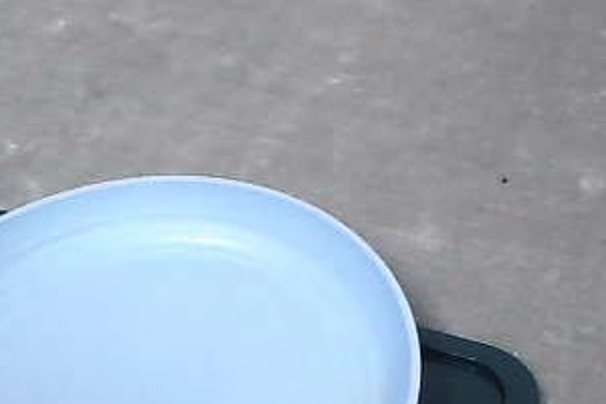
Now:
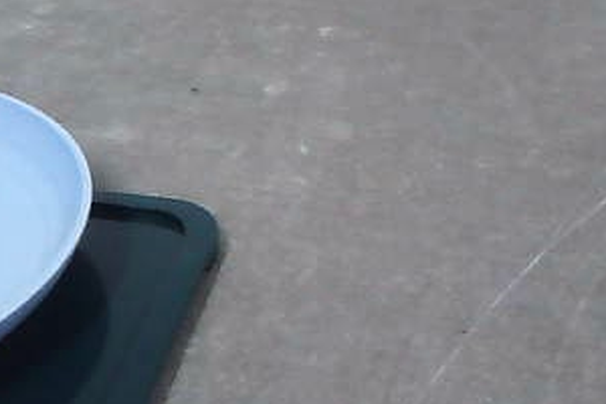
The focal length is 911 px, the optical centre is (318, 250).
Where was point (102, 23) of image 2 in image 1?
[406, 78]
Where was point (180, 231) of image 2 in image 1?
[500, 393]
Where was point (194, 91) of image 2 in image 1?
[505, 182]
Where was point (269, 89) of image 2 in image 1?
[587, 184]
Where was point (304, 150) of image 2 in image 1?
out of view
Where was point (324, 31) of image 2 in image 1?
out of view
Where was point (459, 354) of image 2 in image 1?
out of view
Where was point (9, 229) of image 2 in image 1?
[331, 375]
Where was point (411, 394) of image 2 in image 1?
out of view
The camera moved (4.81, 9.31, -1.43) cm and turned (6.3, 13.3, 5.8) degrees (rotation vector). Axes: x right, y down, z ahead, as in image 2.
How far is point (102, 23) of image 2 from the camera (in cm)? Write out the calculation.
Same point in image 1: (406, 78)
Lens distortion: small
Corrected for the turn = (406, 78) rotated by (-6.3, -13.3, -5.8) degrees = (181, 182)
Disparity in y = 182 − 23 = 159 px
Pixels from centre = 182 − 250 = -68 px
Depth = (focal length × move down − pixels from centre × move ahead) / disparity = (911 × 9.31 − (-68) × (-1.43)) / 159 = (8481.41 − 97.24) / 159 = 8384.17 / 159 = 52.7 cm
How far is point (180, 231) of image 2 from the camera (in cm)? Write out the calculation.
Same point in image 1: (500, 393)
Lens distortion: small
Corrected for the turn = (500, 393) rotated by (-6.3, -13.3, -5.8) degrees = (307, 485)
Disparity in y = 485 − 231 = 254 px
Pixels from centre = 485 − 250 = 235 px
Depth = (focal length × move down − pixels from centre × move ahead) / disparity = (911 × 9.31 − 235 × (-1.43)) / 254 = (8481.41 − (-336.05)) / 254 = 8817.46 / 254 = 34.7 cm
